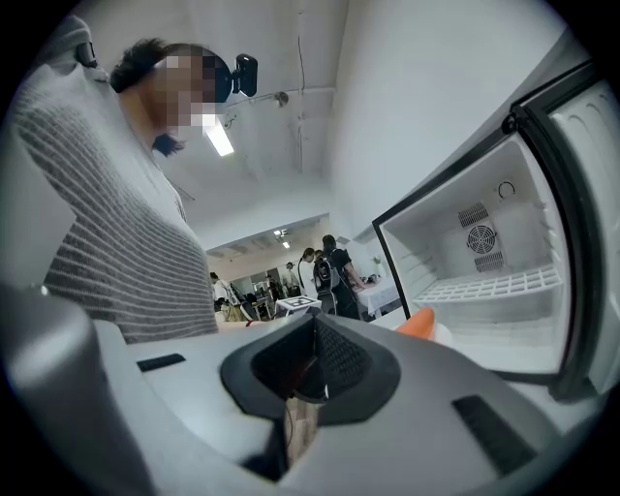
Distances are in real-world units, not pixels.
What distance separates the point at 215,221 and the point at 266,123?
76.44 inches

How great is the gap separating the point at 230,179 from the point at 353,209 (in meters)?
2.381

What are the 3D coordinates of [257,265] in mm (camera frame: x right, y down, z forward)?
(-1552, 625, 3964)

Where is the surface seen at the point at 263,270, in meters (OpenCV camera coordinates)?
(-1.351, 0.756, 3.956)

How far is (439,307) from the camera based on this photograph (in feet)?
1.160

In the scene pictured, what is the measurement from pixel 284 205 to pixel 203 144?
5.479 ft

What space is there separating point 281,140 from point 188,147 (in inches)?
57.40

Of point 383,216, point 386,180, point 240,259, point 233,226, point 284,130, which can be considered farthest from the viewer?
point 240,259

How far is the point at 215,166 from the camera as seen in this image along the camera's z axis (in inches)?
82.78

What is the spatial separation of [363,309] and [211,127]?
8.678 feet

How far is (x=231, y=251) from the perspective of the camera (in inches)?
155.21

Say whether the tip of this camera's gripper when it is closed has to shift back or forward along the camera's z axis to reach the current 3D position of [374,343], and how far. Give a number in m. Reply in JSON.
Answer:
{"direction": "back", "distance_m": 0.045}

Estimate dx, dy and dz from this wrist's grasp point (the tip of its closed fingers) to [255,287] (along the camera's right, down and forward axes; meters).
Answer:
(-1.583, 1.160, 3.747)

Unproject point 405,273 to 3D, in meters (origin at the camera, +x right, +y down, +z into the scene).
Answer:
(0.267, 0.086, 0.376)

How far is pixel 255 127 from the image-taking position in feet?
5.458

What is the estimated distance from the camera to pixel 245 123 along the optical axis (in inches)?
60.76

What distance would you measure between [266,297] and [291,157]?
3.454 m

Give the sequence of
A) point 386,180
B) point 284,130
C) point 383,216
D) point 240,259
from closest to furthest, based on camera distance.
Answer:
point 383,216, point 386,180, point 284,130, point 240,259

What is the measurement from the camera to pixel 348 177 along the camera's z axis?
1.946 meters

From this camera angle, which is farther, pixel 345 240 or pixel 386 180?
pixel 345 240

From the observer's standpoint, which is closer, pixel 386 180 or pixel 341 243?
pixel 386 180

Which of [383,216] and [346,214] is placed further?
[346,214]

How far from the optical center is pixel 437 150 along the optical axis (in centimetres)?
67.7

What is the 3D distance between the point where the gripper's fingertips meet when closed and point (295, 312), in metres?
0.112

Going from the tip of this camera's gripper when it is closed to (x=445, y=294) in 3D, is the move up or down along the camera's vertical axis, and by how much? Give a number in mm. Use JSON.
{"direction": "down", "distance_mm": 76}

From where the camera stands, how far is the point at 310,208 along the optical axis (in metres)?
2.663

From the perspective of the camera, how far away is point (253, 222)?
2549 mm
